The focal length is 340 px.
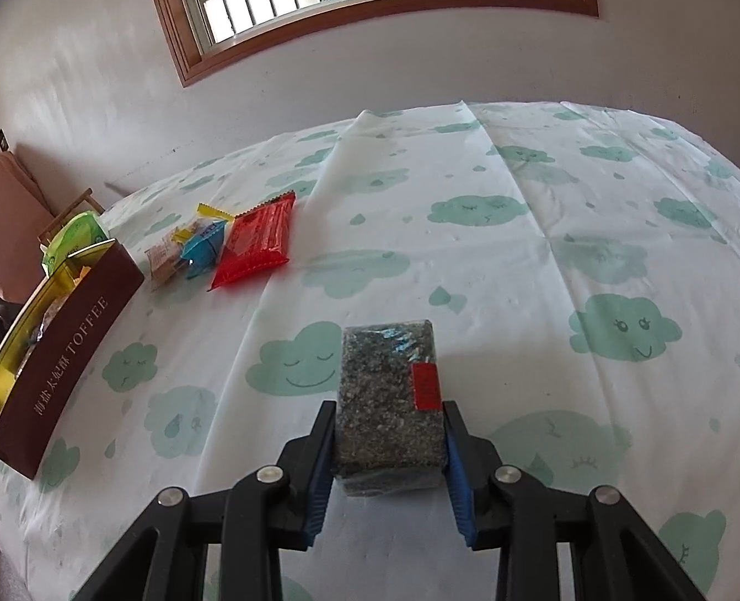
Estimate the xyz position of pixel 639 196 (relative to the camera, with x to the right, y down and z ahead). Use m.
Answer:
(0.219, -0.090, 0.203)

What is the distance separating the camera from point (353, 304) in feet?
0.60

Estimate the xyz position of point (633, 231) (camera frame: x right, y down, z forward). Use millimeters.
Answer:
(178, -51, 176)

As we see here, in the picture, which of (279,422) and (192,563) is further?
(279,422)

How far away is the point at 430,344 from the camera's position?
0.406 ft

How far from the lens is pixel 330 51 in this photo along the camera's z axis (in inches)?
36.23

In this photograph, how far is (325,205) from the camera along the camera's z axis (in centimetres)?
27.5

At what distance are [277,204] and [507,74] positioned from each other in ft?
3.45

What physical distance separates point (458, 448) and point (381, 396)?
0.03 metres

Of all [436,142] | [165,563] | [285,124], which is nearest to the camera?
[165,563]

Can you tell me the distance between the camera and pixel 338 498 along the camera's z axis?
0.367ft

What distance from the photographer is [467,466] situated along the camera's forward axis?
8.1 centimetres

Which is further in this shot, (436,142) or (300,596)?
(436,142)

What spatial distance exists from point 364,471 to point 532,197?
22.1cm

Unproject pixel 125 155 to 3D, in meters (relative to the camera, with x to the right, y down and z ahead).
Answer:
(-1.219, -0.741, 1.250)

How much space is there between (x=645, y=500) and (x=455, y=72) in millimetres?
1197

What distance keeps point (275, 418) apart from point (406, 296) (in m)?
0.09

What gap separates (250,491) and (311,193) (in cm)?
26.2

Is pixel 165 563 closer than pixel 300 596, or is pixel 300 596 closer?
pixel 165 563

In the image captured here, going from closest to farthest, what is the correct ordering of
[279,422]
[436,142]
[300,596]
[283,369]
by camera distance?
[300,596] < [279,422] < [283,369] < [436,142]

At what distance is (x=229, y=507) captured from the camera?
0.06 meters

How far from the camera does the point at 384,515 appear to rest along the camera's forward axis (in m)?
0.10

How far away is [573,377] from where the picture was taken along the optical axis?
0.12 m
